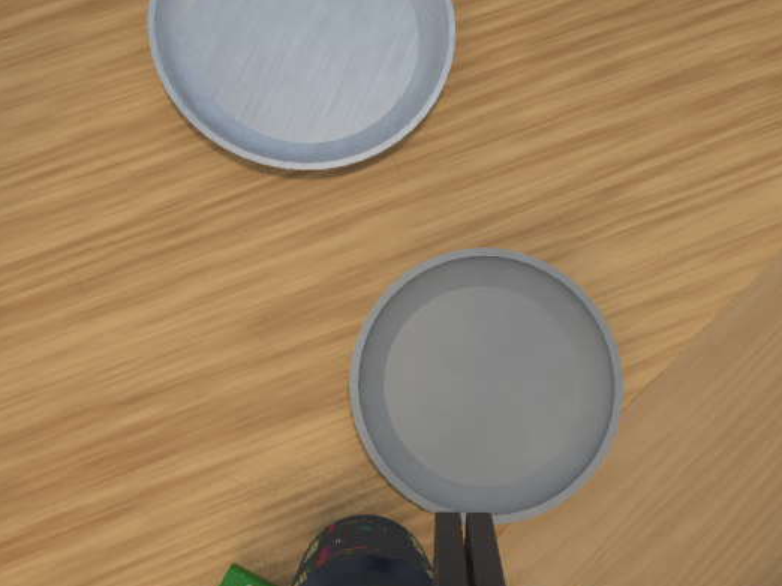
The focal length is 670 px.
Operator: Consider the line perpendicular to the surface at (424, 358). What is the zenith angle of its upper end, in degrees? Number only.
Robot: 0
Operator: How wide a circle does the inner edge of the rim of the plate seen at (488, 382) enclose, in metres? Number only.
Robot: 0.13
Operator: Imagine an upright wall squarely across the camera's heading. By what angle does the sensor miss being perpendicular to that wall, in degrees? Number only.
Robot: 12
